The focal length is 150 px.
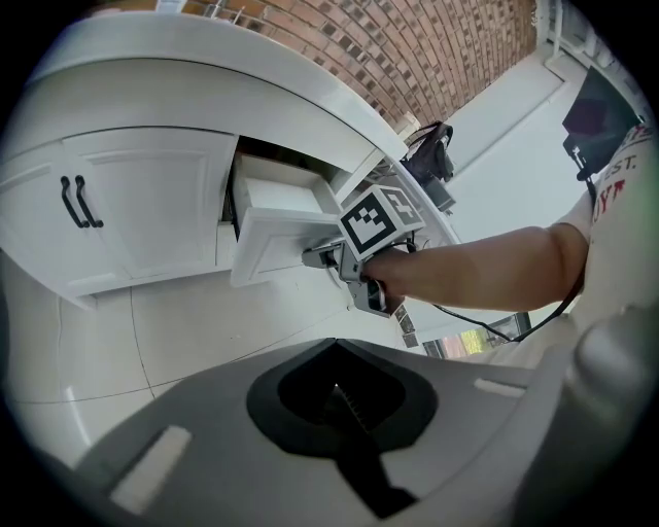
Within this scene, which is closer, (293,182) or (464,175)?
(293,182)

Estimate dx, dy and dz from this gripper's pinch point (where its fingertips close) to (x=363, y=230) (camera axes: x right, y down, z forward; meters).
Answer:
(0.029, -0.090, 0.063)

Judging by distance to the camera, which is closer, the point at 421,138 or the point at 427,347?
the point at 421,138

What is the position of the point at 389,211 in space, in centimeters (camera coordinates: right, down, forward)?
(6.2, -5.4, 15.4)

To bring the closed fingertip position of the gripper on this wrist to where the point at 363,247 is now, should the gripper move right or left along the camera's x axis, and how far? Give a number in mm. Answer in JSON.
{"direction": "right", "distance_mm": 30}

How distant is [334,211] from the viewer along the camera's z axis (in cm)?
43.3

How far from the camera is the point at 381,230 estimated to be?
0.161m

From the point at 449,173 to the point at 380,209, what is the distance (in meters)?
0.949

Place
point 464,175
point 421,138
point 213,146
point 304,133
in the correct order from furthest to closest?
1. point 464,175
2. point 421,138
3. point 304,133
4. point 213,146

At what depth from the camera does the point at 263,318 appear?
2.272 feet

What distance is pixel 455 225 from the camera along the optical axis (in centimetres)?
97.5

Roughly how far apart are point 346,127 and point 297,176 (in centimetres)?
20.8

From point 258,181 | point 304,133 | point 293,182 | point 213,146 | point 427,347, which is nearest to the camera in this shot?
point 213,146

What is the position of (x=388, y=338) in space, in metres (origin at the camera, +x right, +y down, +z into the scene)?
(0.476, 0.632, 1.171)

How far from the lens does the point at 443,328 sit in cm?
110.1

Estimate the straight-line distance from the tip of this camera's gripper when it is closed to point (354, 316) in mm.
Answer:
1023

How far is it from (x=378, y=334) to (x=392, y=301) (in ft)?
3.550

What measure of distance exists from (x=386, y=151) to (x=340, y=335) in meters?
0.949

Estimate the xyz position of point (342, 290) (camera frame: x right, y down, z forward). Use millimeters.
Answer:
(80, 207, 1108)

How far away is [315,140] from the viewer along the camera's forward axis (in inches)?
10.62

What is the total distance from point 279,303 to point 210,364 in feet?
1.417

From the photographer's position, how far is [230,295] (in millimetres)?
639

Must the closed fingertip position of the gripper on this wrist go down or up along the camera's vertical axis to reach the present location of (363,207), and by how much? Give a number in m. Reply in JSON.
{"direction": "up", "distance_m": 0.116}

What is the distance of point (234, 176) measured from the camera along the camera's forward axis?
0.266 metres

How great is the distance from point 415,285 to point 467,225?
3.948 feet

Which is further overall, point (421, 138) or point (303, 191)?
point (421, 138)

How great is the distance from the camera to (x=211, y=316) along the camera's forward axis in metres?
0.549
